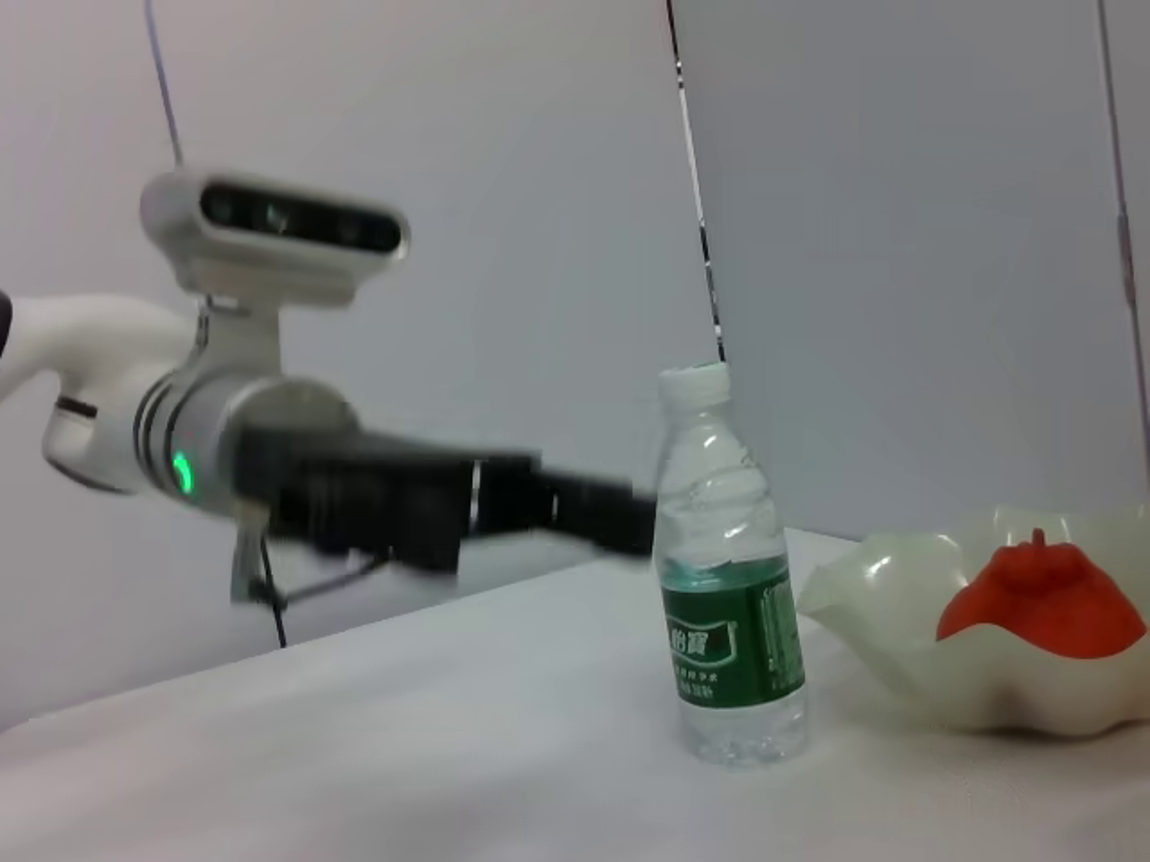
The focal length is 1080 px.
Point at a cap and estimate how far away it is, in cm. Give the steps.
Pixel: (701, 387)
Edge pixels: (659, 393), (729, 383)
Span in the image = sqrt((729 - 659)^2 + (393 - 383)^2) = 71 px
Real span ≈ 3.1 cm
Distance = focal length * real span / span in the image = 1080 * 3.1 / 71 = 47.2 cm
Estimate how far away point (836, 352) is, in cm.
80.3
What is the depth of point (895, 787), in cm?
44.6
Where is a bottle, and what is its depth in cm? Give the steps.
Pixel: (721, 546)
Edge pixels: (690, 369), (753, 763)
Span in the image = sqrt((753 - 690)^2 + (763 - 369)^2) = 399 px
Real span ≈ 17.6 cm
Distance = focal length * real span / span in the image = 1080 * 17.6 / 399 = 47.6 cm
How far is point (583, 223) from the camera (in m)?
0.89
